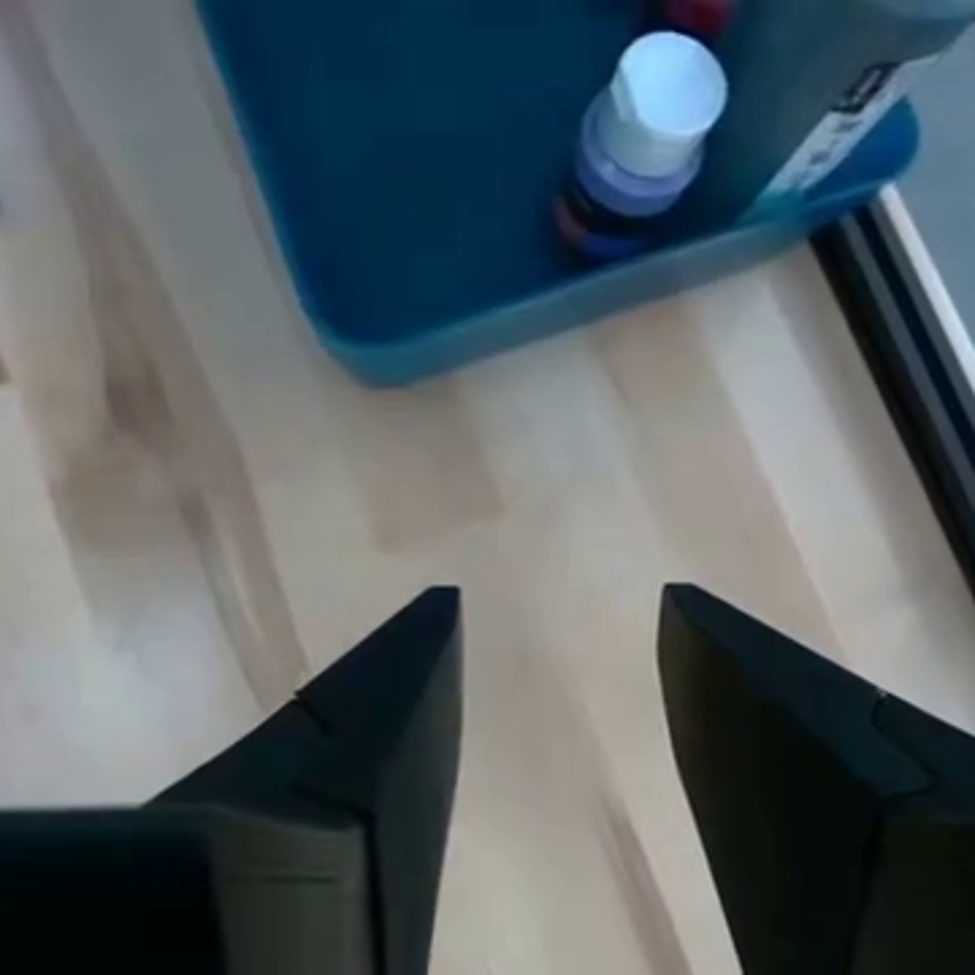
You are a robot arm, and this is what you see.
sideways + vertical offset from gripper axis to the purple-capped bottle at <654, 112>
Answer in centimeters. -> 3 centimeters to the right; 6 centimeters up
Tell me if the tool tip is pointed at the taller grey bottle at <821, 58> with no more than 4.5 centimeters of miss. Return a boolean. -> false
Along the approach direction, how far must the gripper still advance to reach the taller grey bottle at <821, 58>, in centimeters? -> 13 centimeters
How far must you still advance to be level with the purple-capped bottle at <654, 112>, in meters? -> 0.13 meters
